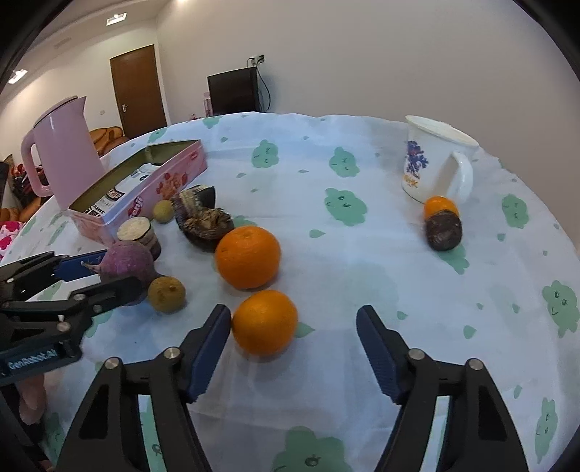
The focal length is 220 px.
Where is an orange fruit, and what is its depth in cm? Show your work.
Position in the image: (264, 323)
Opposite edges: (245, 300), (286, 346)
Apparent size = √((286 − 245)² + (346 − 300)²) = 62 px
True size ≈ 3.4 cm
Distance from the camera = focal length × true size ÷ apparent size = 220 × 3.4 ÷ 62 = 12.1 cm
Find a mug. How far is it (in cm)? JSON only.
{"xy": [438, 166], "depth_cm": 19.9}
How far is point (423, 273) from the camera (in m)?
0.167
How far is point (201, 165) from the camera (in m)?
0.305
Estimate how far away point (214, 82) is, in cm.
160.2
